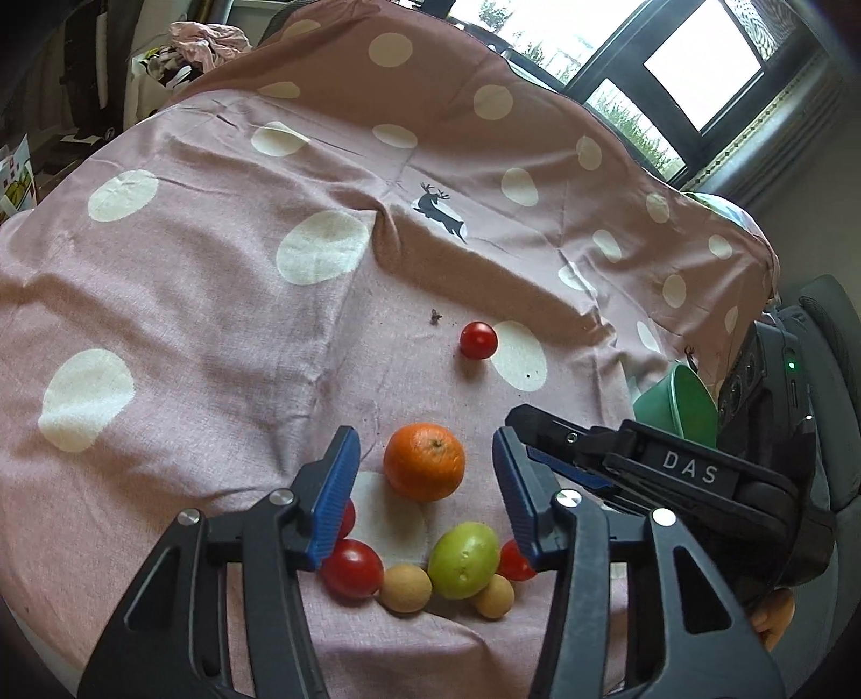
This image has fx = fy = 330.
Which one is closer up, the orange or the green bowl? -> The orange
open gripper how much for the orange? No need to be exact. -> 4 centimeters
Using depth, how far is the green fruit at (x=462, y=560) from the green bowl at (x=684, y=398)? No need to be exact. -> 35 centimeters
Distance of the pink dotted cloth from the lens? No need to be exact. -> 17 centimeters
